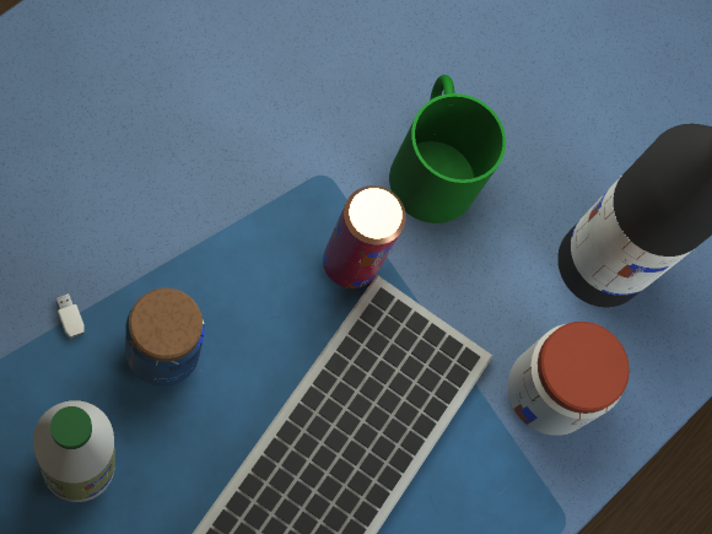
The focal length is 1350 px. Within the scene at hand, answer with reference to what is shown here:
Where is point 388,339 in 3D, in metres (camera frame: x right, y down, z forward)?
(0.029, 0.066, 1.222)

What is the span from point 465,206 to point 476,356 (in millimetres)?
142

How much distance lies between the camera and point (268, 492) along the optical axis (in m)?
1.16

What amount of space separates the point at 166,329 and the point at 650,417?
464mm

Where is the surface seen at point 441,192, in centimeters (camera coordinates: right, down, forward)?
(7.6, -6.7, 120.7)

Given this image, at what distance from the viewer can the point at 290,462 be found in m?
1.17

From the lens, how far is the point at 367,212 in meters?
1.13

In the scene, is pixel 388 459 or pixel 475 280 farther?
pixel 475 280

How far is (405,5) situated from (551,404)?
441 millimetres

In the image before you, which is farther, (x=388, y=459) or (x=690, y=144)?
(x=388, y=459)

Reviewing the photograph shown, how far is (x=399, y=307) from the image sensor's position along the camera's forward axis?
1.23 meters

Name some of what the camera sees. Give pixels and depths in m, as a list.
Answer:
- bottle (75, 451): 1.006 m
- can (363, 236): 1.120 m
- jar (568, 378): 1.148 m

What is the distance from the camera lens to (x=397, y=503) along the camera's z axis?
46.91 inches

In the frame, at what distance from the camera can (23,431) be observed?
115.8 cm

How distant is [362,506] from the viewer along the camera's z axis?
1169 millimetres

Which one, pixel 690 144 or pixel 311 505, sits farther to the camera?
pixel 311 505

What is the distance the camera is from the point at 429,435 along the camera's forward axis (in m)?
1.20

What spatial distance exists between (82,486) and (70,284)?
212mm
